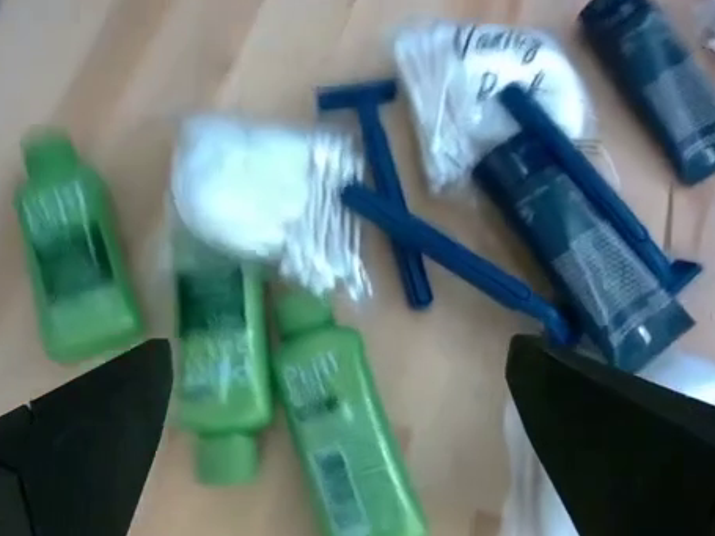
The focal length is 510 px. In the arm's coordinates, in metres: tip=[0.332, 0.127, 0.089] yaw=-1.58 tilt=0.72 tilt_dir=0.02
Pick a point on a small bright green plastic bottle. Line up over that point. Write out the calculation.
Small bright green plastic bottle: at (223, 404)
Spot straight below the gripper: (339, 408)
Error right in the image ≈ -0.041 m
Error up in the image ≈ 0.001 m
Image right, in the arm's axes = (cos(yaw), sin(yaw)) = (cos(-1.58), sin(-1.58)) = (-0.009, -1.000)
Image up, in the arm's axes = (-sin(yaw), cos(yaw)) = (1.000, -0.009)
Move = error right · image right + error up · image up = -0.041 · (-0.009, -1.000) + 0.001 · (1.000, -0.009) = (0.001, 0.041) m
New position = tip + move = (0.332, 0.127) + (0.001, 0.041) = (0.333, 0.168) m
Distance to move = √(0.001² + 0.041²) = 0.041 m
Lined up before moving (within 0.02 m)? 0.041 ≥ 0.02, so no
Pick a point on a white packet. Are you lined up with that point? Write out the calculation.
White packet: at (263, 173)
Spot straight below the gripper: (339, 408)
Error right in the image ≈ -0.028 m
Error up in the image ≈ 0.088 m
Image right, in the arm's axes = (cos(yaw), sin(yaw)) = (cos(-1.58), sin(-1.58)) = (-0.009, -1.000)
Image up, in the arm's axes = (-sin(yaw), cos(yaw)) = (1.000, -0.009)
Move = error right · image right + error up · image up = -0.028 · (-0.009, -1.000) + 0.088 · (1.000, -0.009) = (0.088, 0.027) m
New position = tip + move = (0.332, 0.127) + (0.088, 0.027) = (0.420, 0.154) m
Distance to move = √(0.088² + 0.027²) = 0.092 m
Lined up (within 0.02 m)? 0.092 ≥ 0.02, so no
